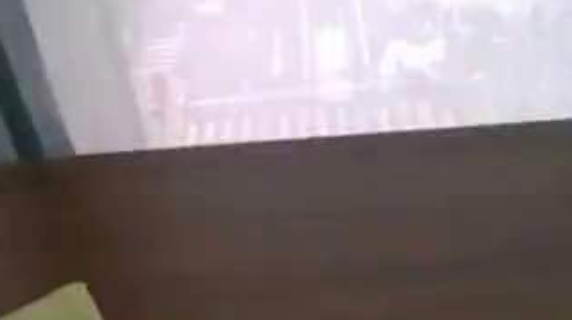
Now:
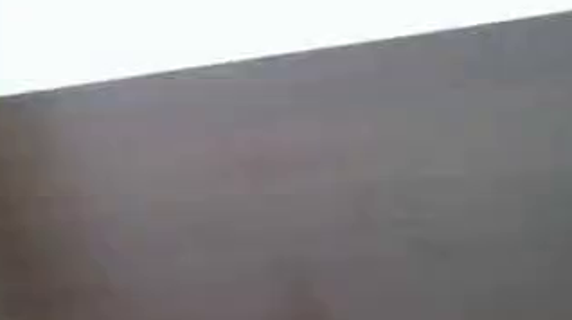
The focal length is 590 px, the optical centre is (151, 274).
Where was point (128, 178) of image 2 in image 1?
out of view
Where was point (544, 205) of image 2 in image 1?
out of view
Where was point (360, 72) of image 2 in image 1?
out of view
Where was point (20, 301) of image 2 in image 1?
out of view
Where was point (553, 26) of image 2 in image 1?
out of view
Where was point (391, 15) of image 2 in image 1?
out of view
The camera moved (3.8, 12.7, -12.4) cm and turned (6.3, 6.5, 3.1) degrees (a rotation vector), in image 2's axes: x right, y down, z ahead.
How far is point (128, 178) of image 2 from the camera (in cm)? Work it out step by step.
In image 1: out of view, so can't triangulate
Estimated depth ≈ 38.1 cm
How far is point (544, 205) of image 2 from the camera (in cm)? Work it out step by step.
In image 1: out of view, so can't triangulate
Estimated depth ≈ 28.9 cm
